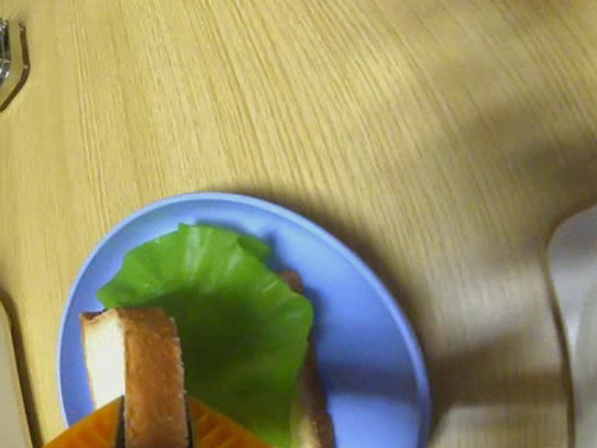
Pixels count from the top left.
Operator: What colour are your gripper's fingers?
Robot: My gripper's fingers are orange.
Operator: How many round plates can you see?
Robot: One plate
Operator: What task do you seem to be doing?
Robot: I seem to be putting together a sandwich on a plate.
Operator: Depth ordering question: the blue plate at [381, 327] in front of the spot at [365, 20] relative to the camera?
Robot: yes
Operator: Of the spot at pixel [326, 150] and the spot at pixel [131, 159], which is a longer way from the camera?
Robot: the spot at pixel [131, 159]
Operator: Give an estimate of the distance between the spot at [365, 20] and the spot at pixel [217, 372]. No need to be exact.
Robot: ~8 inches
